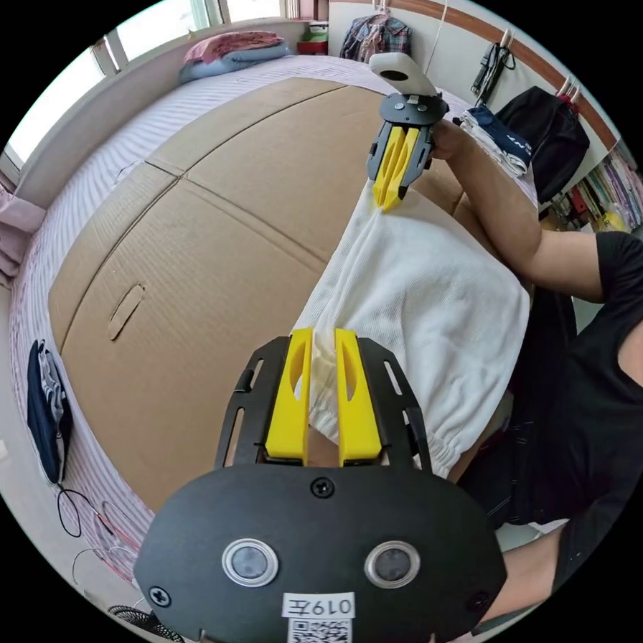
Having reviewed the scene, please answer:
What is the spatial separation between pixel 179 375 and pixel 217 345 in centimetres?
9.3

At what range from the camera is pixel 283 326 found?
31.0 centimetres

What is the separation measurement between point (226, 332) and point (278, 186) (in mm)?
318

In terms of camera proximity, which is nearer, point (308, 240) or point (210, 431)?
point (210, 431)

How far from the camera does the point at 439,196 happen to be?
390 mm

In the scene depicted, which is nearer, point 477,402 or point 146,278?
point 477,402

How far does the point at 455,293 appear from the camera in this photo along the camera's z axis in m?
0.282

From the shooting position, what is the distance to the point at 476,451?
11.07 inches

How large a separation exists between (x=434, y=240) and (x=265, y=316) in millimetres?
315

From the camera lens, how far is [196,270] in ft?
1.076

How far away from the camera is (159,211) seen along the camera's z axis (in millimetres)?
359

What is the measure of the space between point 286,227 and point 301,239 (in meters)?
0.039

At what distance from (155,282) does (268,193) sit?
0.968 ft

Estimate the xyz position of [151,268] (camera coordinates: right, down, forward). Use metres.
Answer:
(-0.356, -0.117, 0.327)

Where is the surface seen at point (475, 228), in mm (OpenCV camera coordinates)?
(373, -229, 377)

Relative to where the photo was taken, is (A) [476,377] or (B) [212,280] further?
(B) [212,280]

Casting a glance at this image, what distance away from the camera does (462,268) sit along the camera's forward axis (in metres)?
0.291

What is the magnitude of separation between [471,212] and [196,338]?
673 mm

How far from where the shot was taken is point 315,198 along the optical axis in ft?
1.200

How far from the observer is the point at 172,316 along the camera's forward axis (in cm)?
30.9

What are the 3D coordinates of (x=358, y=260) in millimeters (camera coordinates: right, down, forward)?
(57, -93, 300)
